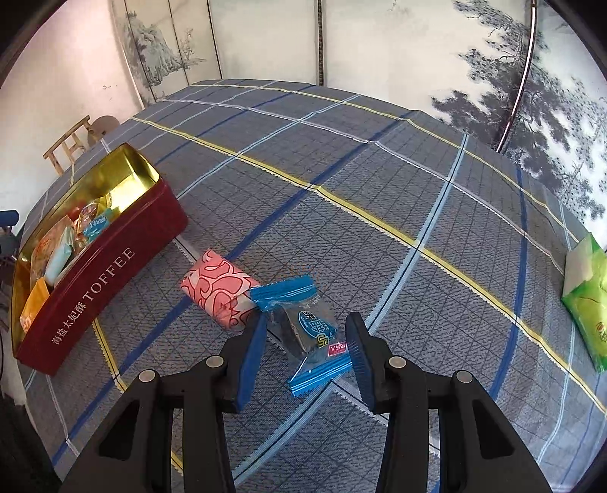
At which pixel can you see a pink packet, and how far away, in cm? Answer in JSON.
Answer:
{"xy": [218, 288], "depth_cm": 12.0}

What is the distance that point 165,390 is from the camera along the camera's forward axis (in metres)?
0.061

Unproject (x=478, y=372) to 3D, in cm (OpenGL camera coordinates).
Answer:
(11.2, -7.4, -10.5)

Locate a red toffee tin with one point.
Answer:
(98,288)

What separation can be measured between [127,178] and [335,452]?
36.4 centimetres

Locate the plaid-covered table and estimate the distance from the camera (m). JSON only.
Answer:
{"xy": [379, 171], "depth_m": 0.209}

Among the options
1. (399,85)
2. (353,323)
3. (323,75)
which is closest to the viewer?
(353,323)

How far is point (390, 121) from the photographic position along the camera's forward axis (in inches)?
10.86

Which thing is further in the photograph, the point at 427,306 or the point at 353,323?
the point at 427,306

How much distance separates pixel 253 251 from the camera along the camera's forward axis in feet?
0.531

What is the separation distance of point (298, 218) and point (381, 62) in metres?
0.504

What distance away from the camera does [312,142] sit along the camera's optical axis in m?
0.243

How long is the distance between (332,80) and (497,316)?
0.651 meters

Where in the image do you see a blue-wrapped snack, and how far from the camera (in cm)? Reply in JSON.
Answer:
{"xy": [307, 325], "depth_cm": 11.6}

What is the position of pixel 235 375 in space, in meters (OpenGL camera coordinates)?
(-0.024, -0.041, -0.071)

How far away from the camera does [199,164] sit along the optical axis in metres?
0.234

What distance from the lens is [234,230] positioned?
0.576ft

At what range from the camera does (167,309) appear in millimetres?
140

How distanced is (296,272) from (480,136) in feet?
1.662

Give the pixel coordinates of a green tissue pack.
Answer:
(586, 296)

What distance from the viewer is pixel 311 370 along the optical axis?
0.110 metres

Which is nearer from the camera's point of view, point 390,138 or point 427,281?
point 427,281
